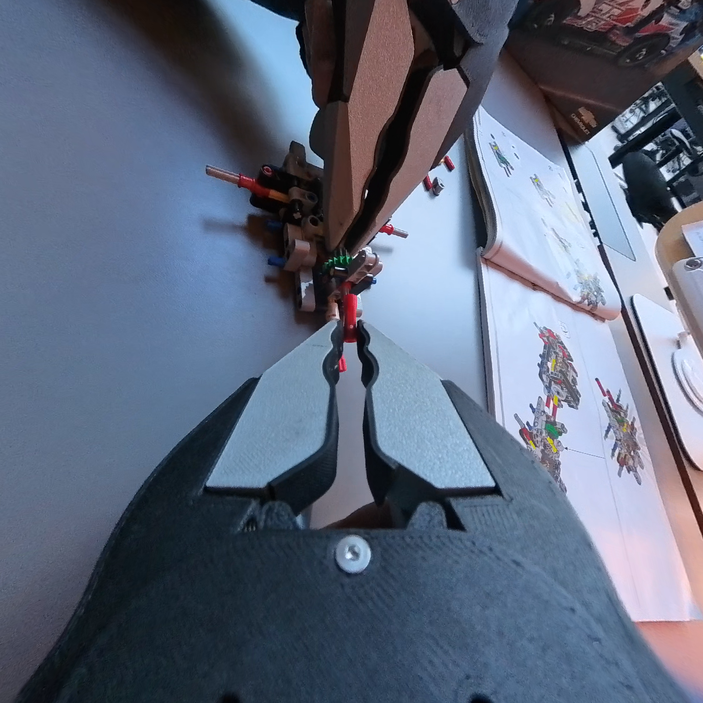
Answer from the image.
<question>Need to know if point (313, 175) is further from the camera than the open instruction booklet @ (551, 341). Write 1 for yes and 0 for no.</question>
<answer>0</answer>
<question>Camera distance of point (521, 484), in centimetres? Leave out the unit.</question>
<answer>7</answer>
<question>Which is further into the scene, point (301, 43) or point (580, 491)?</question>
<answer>point (580, 491)</answer>
